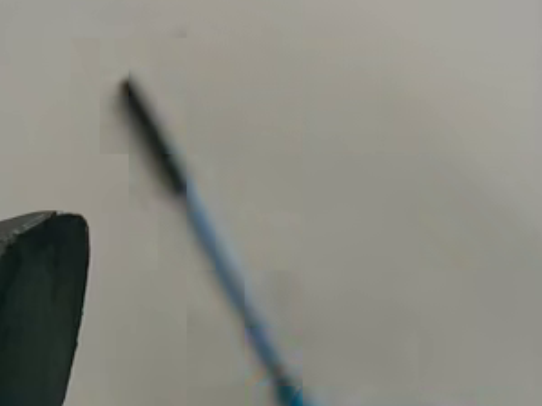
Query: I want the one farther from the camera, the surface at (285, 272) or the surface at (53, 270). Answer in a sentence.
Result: It's the surface at (285, 272).
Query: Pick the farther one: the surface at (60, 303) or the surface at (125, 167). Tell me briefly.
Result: The surface at (125, 167), by depth.
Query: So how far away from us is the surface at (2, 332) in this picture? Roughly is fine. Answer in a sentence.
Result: It's 3 inches away.
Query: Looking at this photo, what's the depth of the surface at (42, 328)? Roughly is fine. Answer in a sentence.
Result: The depth is 3 inches.
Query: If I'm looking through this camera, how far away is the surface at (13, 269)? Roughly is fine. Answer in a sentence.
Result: I'd estimate 3 inches.
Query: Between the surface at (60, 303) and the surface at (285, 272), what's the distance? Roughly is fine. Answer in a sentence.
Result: The distance is about 3 inches.
